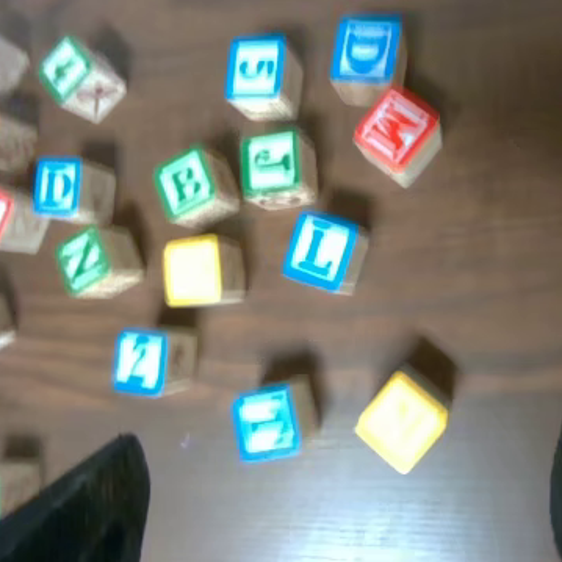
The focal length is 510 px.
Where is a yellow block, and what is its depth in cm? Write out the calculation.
Pixel: (404, 418)
Endpoints: (377, 451), (427, 393)
Apparent size = √((427 - 377)² + (451 - 393)²) = 77 px
Physical size ≈ 3.5 cm
Depth = focal length · physical size / apparent size = 510 · 3.5 / 77 = 23.2 cm
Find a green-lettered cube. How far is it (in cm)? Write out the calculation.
Pixel: (279, 154)
Endpoints: (274, 134), (283, 207)
Apparent size = √((283 - 274)² + (207 - 134)²) = 74 px
Physical size ≈ 3.6 cm
Depth = focal length · physical size / apparent size = 510 · 3.6 / 74 = 24.8 cm
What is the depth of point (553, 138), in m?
0.24
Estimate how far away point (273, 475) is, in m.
0.27
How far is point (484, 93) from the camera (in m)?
0.25
